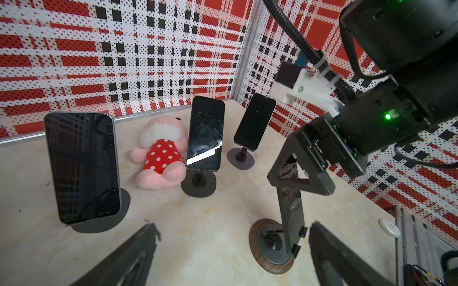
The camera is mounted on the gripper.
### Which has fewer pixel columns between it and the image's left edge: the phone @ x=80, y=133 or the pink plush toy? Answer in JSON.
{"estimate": "the phone"}

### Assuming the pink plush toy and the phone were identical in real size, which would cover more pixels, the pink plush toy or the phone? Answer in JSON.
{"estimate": "the phone"}

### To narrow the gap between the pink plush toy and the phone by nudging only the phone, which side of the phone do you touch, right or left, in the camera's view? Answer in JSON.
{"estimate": "left"}

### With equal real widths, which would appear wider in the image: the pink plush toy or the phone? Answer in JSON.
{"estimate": "the phone"}

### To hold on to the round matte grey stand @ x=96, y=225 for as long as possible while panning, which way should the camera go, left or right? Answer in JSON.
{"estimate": "left"}

